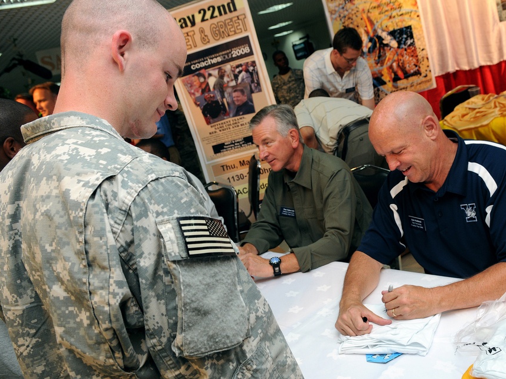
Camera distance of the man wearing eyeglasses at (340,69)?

~4.80 meters

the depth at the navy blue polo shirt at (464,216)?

~2.20 meters

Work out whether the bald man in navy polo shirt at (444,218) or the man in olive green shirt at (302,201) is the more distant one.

the man in olive green shirt

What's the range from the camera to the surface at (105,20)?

~1.38 meters

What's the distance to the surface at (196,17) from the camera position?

~4.41 meters

